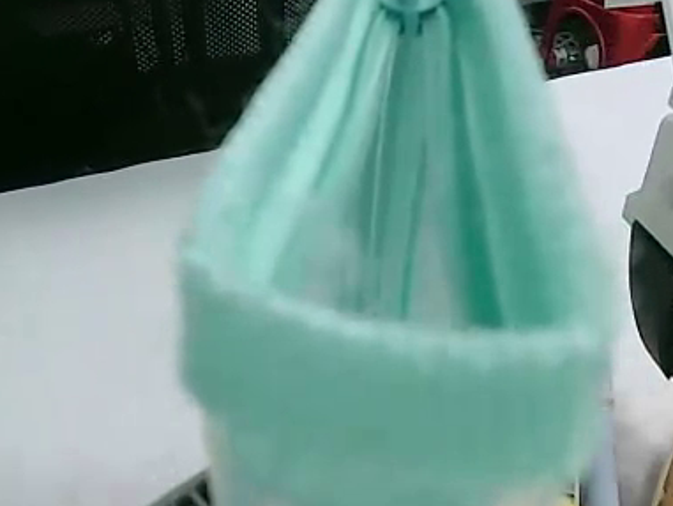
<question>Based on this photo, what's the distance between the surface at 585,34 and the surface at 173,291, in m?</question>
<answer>1.776m</answer>
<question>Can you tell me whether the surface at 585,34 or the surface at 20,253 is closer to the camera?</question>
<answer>the surface at 20,253</answer>
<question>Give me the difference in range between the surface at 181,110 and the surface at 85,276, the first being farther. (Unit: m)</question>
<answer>0.205m</answer>
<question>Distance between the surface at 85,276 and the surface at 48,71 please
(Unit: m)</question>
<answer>0.230m</answer>
